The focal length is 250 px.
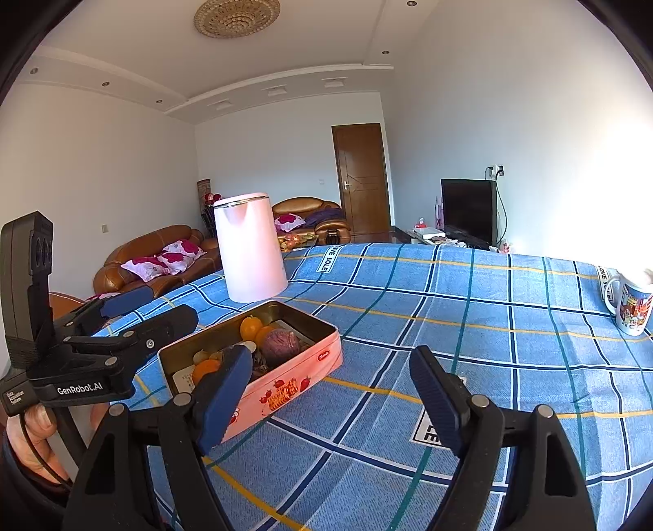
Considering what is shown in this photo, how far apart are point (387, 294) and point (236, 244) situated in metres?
0.30

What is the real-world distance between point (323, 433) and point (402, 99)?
3.83 m

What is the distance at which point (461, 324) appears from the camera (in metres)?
0.33

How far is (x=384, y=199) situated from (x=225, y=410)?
469.8 cm

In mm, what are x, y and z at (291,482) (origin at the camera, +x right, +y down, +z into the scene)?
(-31, 161, 152)

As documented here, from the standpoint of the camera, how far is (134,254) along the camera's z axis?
207.4 centimetres

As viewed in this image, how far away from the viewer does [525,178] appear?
1.09m

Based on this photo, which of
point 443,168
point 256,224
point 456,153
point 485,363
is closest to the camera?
point 485,363

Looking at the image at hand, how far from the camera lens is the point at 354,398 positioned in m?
0.24

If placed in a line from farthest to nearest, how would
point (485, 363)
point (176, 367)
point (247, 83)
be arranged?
1. point (247, 83)
2. point (176, 367)
3. point (485, 363)

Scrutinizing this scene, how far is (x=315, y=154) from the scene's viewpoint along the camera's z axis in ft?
13.17

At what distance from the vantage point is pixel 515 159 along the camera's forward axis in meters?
1.13

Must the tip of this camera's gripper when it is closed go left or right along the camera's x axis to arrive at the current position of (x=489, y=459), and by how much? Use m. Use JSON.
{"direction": "right", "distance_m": 0.044}

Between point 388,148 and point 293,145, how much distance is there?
169.0 centimetres

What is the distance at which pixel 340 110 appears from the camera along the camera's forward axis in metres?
3.73

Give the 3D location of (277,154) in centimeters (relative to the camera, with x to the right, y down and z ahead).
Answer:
(-91.6, -224.2, 396.0)

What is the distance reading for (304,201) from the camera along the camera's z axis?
389.2 centimetres

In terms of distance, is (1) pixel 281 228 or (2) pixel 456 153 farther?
(1) pixel 281 228

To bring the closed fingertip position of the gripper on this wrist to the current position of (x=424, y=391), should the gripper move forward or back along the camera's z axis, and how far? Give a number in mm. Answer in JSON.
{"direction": "back", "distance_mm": 34}

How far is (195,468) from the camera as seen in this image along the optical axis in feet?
0.15

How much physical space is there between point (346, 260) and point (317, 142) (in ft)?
13.66

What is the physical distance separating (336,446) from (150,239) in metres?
3.18

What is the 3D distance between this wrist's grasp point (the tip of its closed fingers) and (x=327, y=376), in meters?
0.17

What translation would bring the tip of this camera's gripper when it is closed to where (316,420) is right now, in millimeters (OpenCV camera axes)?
(-14, 96, 84)

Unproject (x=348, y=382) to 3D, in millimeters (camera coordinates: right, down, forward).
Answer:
(21, 112, 261)

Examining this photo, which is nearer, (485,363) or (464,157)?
(485,363)
